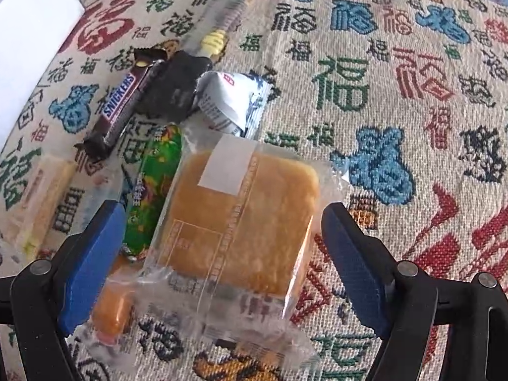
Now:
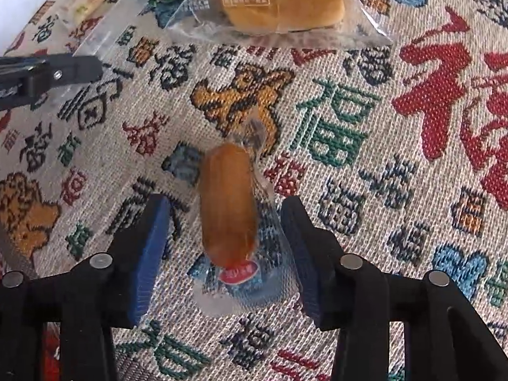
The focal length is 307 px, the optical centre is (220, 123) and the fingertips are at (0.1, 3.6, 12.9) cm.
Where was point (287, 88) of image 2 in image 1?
[288, 351]
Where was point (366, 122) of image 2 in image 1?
[364, 360]
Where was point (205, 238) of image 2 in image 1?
out of view
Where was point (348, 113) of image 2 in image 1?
[347, 358]
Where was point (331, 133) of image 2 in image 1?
[334, 379]
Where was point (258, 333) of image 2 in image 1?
out of view
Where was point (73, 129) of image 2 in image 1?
out of view
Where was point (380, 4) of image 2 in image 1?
[367, 215]
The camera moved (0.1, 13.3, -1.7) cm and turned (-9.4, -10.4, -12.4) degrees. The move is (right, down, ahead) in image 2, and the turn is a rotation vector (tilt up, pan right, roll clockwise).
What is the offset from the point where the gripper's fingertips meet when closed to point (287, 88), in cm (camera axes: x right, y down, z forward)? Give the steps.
Match in image 1: (288, 351)
Lens distortion: too large to triangulate
Estimated depth ≈ 16.5 cm
Right of the camera = (x - centre x) × depth / focal length = (287 - 220) × 16.5 / 307 = 3.6 cm
Down from the camera = (y - centre y) × depth / focal length = (88 - 123) × 16.5 / 307 = -1.9 cm
From the fingertips = (right, down, depth) - fingertips = (3.6, -1.9, 16.5) - (0.1, 3.6, 12.9) = (3.5, -5.5, 3.6) cm
Between the fingers? no
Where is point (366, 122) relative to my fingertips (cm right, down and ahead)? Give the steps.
Match in image 1: (364, 360)
Lens distortion: too large to triangulate
Estimated depth ≈ 14.7 cm
Right of the camera ≈ 7.6 cm
Down from the camera ≈ -0.1 cm
From the fingertips = (right, down, depth) - fingertips = (7.6, -0.1, 14.7) - (0.1, 3.6, 12.9) = (7.5, -3.7, 1.8) cm
Between the fingers? no
